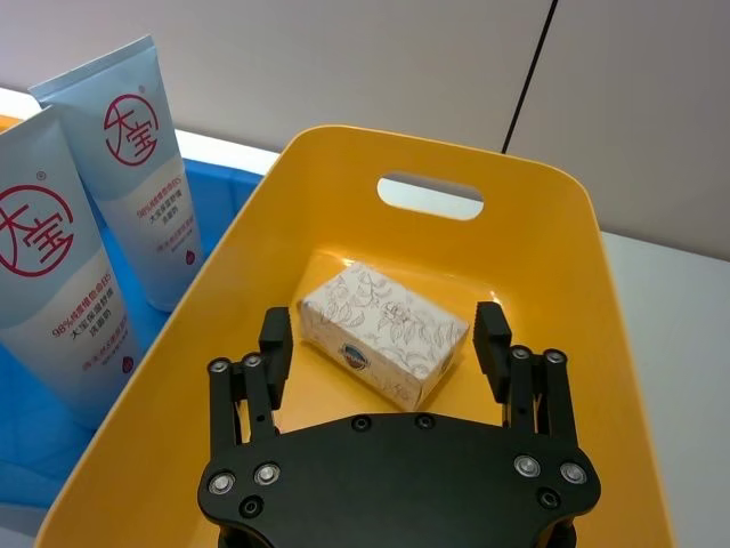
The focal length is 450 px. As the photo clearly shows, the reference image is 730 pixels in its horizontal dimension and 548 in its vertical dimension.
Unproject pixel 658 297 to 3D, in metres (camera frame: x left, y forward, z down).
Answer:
(-0.234, 0.357, 0.021)

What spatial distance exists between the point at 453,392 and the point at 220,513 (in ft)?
0.765

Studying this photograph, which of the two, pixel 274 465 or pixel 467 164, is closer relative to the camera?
pixel 274 465

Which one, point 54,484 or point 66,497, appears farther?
point 54,484

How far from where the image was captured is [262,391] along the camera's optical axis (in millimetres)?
145

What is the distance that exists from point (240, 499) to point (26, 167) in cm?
16.4

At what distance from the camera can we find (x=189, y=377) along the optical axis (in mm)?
209

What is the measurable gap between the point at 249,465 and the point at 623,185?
38.0cm

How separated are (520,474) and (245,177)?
30.1cm

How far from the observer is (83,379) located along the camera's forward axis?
0.777 ft

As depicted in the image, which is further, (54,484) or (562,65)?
(562,65)

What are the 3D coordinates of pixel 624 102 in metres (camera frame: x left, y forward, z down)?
(-0.190, 0.328, -0.125)

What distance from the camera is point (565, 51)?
12.43 inches

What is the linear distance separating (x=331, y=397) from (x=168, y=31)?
0.365m

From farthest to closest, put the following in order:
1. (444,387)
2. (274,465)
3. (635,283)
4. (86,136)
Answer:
1. (635,283)
2. (444,387)
3. (86,136)
4. (274,465)

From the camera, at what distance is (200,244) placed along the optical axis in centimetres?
32.5

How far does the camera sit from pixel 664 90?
31.5cm

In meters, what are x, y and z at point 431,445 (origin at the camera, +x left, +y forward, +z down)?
(-0.016, 0.114, 0.044)

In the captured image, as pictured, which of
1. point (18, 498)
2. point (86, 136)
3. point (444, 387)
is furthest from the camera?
point (444, 387)

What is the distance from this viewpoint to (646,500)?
0.158 metres

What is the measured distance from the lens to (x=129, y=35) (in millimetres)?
432

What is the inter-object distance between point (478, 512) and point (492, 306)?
0.090m

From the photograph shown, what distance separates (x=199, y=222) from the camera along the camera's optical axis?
0.396 metres
